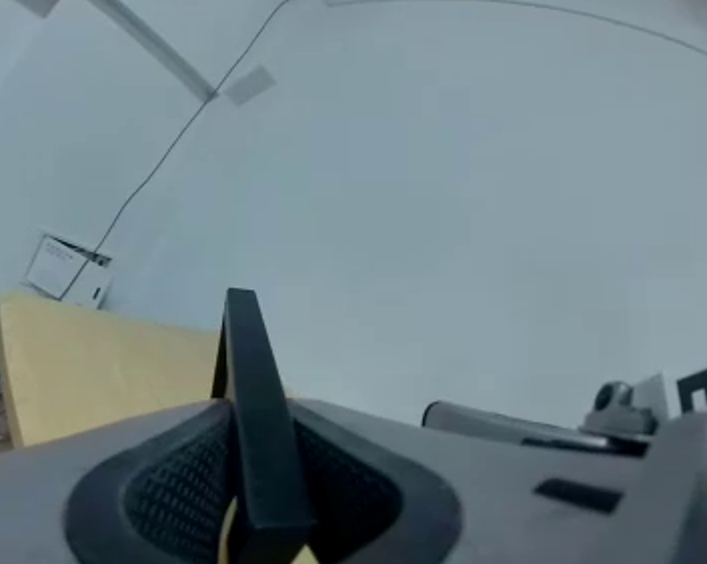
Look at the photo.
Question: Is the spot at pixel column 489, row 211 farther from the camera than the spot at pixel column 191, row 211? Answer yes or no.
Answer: No.

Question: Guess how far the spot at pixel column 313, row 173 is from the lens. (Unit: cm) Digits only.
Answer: 85.9

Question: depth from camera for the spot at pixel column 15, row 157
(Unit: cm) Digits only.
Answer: 45.4

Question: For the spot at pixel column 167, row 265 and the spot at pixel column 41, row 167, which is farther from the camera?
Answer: spot at pixel column 167, row 265

